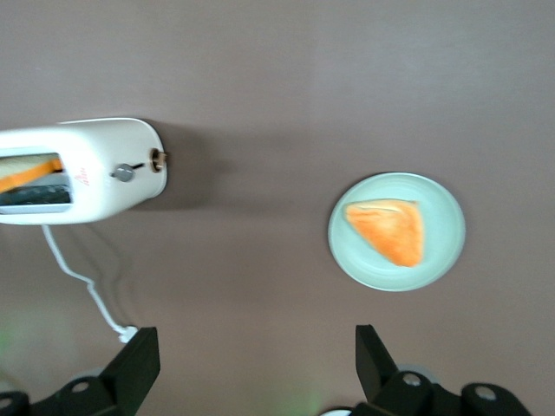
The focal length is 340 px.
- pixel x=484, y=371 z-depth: 593 mm
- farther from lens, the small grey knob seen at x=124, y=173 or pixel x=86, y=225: pixel x=86, y=225
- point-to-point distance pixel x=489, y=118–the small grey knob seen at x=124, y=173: 504 mm
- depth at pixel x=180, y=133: 548 mm
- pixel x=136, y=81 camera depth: 533 mm
